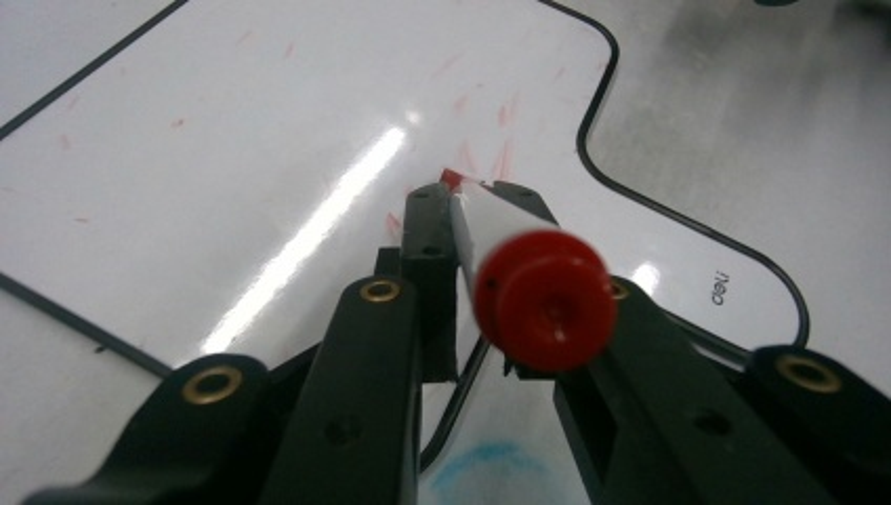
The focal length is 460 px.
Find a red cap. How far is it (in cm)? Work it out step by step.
Location: (543, 291)
Edges: (529, 235), (558, 368)
Apparent size = √((558 - 529)² + (368 - 235)²) = 136 px
Actual size ≈ 1.8 cm
Distance from the camera = focal length · actual size / apparent size = 460 · 1.8 / 136 = 6.1 cm
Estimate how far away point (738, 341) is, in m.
0.142
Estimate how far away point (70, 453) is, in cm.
10.7
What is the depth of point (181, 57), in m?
0.161
